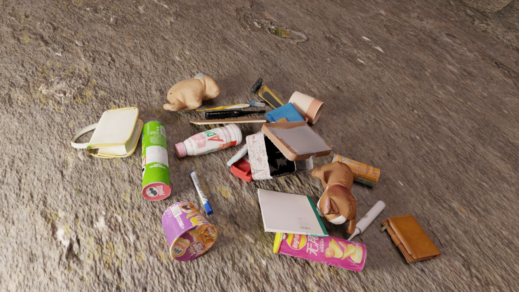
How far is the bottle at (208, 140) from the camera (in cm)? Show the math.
Opposite edges: (175, 150), (241, 132)
Physical size parallel to the image plane ≈ 20.1 cm
Size in pixels = √((241 - 175)² + (150 - 132)²) = 68 px
Focal length ≈ 370 px
Distance = focal length · physical size / size in pixels = 370 · 20.1 / 68 = 109.4 cm
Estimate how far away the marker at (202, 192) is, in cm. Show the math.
Opposite edges: (191, 170), (210, 214)
Physical size parallel to the image plane ≈ 12.7 cm
Size in pixels = √((210 - 191)² + (214 - 170)²) = 48 px
Distance = focal length · physical size / size in pixels = 370 · 12.7 / 48 = 97.9 cm
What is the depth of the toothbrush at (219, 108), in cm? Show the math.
Opposite edges: (195, 109), (250, 105)
Physical size parallel to the image plane ≈ 18.5 cm
Size in pixels = √((250 - 195)² + (109 - 105)²) = 55 px
Distance = focal length · physical size / size in pixels = 370 · 18.5 / 55 = 124.5 cm
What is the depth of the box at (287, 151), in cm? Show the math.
Opposite edges: (250, 167), (331, 146)
Physical size parallel to the image plane ≈ 22.5 cm
Size in pixels = √((331 - 250)² + (167 - 146)²) = 84 px
Distance = focal length · physical size / size in pixels = 370 · 22.5 / 84 = 99.1 cm
